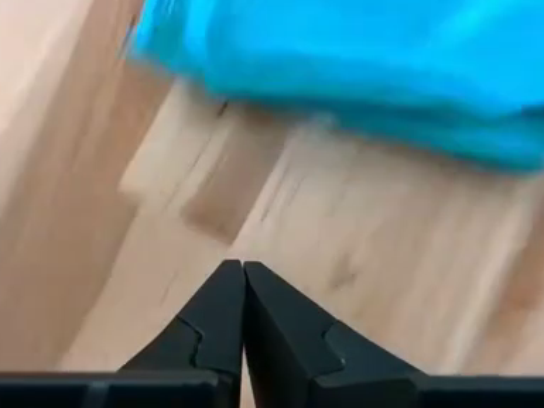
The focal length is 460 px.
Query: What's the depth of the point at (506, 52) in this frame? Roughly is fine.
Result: 173 millimeters.
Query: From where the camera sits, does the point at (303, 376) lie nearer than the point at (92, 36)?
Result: Yes.
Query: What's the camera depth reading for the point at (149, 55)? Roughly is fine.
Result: 157 millimeters.
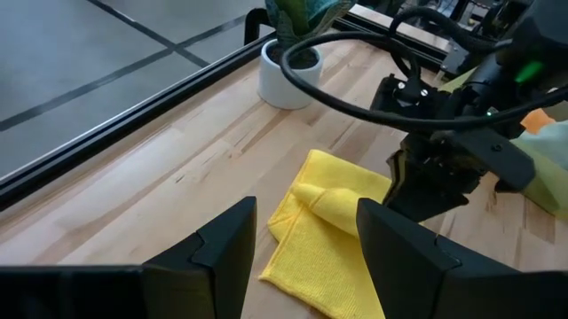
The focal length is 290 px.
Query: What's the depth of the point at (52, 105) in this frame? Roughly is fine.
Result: 1648 millimeters.
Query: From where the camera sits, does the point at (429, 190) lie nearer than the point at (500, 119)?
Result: No.
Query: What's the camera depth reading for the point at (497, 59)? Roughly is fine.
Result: 226 millimeters.
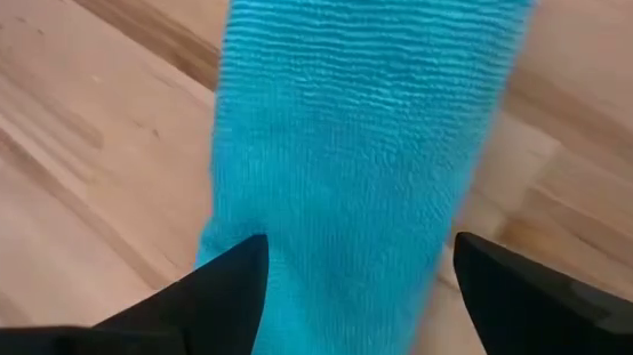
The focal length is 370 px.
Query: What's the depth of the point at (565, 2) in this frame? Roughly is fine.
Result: 99 millimeters.
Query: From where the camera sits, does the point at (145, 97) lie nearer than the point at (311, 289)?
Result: No.
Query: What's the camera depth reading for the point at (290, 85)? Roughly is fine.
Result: 127 millimeters.
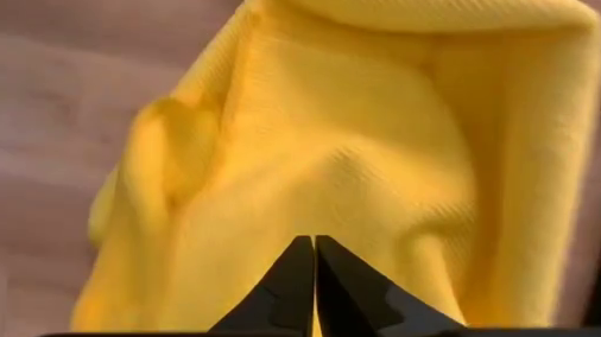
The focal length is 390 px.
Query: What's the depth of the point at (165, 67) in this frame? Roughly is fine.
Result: 162 millimeters.
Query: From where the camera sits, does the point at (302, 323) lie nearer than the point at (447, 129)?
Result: Yes.
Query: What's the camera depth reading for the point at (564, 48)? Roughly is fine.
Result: 146 millimeters.
